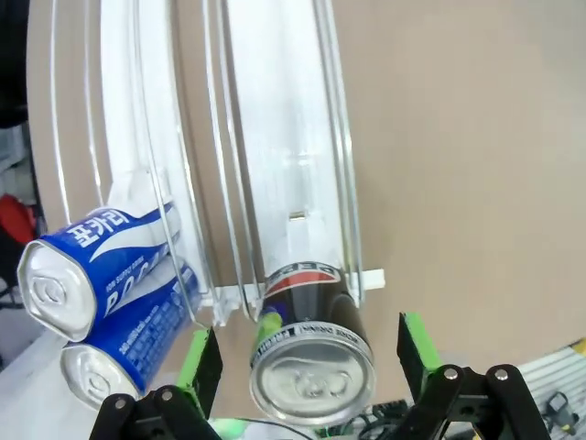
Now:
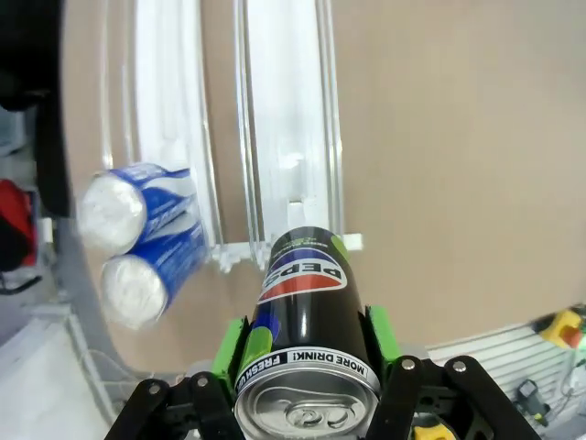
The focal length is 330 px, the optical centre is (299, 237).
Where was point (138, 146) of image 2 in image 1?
[110, 175]
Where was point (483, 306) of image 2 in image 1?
[521, 337]
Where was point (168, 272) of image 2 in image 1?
[139, 356]
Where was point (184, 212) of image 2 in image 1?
[165, 256]
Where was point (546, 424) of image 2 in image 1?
[573, 433]
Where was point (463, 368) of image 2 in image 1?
on the gripper
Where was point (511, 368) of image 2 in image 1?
[541, 383]
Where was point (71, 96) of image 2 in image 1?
[35, 120]
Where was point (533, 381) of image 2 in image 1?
[563, 393]
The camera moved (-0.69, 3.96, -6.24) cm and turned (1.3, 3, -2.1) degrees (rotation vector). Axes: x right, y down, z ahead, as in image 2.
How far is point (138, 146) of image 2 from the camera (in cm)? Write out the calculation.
Match in image 1: (110, 175)
Lens distortion: too large to triangulate
Depth by eye ≈ 30.1 cm
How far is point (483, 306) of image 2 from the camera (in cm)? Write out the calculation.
Match in image 1: (521, 337)
Lens distortion: too large to triangulate
Depth by eye ≈ 37.5 cm
